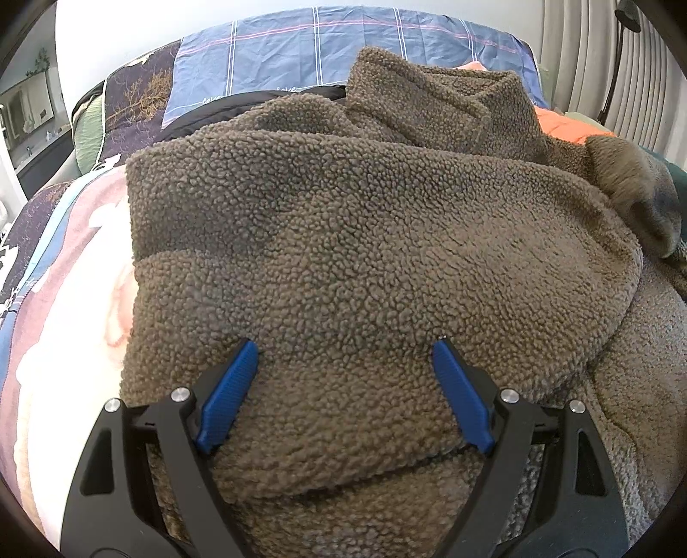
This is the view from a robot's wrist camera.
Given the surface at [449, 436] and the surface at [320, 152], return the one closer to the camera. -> The surface at [449, 436]
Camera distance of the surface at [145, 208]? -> Roughly 4.2in
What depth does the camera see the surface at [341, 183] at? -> Roughly 5.1in
